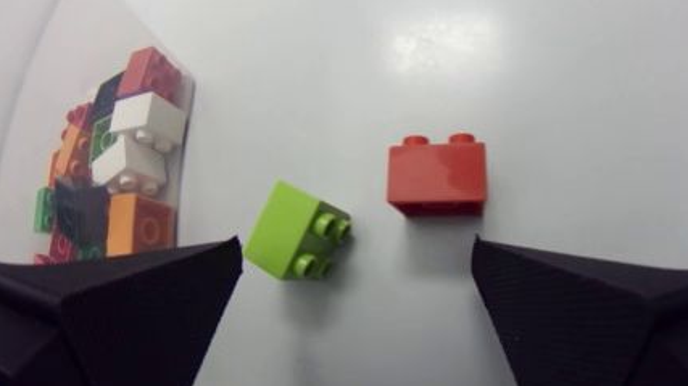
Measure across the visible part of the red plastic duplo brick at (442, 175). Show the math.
Physical size ≈ 3.2 cm
Endpoints: (387, 175), (485, 175)
Size in the image = 485 − 387 = 98 px
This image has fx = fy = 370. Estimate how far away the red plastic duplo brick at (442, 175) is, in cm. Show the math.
Depth = focal length × physical size / size in the image = 370 × 3.2 / 98 = 12.1 cm
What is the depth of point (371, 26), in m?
0.178
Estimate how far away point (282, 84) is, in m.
0.184
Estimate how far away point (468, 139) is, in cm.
11.6
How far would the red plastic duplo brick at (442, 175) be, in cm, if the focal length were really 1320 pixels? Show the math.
Depth = focal length × physical size / size in the image = 1320 × 3.2 / 98 = 43.1 cm
